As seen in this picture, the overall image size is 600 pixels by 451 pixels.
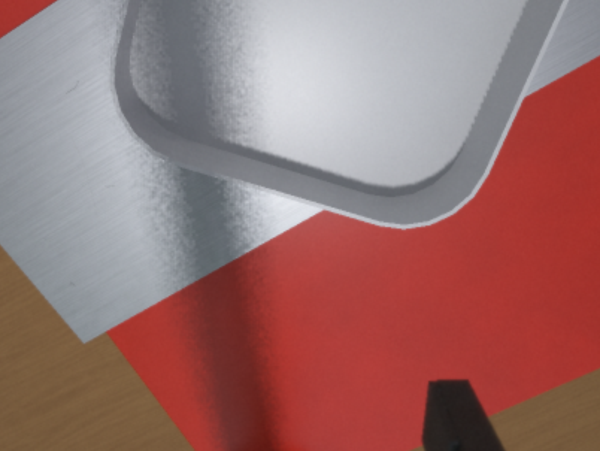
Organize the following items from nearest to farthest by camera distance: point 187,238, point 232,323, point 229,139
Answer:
1. point 229,139
2. point 187,238
3. point 232,323

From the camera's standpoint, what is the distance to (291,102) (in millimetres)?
438

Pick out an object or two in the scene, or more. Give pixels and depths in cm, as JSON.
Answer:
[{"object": "bin", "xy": [341, 53], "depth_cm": 42.8}]

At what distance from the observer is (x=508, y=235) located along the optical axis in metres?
0.49

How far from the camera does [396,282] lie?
503 mm

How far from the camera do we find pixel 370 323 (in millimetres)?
516

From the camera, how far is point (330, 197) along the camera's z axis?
43.3 cm

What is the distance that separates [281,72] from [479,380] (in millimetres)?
291

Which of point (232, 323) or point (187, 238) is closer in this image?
point (187, 238)

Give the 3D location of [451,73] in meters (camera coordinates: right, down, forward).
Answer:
(0.098, -0.098, 0.437)

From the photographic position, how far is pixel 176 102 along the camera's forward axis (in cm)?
43.4

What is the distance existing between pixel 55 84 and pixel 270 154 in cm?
14.6

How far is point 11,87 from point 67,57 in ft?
0.14

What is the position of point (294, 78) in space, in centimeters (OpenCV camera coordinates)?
(-0.3, -9.5, 43.2)

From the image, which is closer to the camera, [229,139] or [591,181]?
[229,139]

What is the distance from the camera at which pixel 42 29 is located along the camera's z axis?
0.41m

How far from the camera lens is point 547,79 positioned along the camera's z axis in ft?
1.46

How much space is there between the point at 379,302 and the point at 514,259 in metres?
0.10
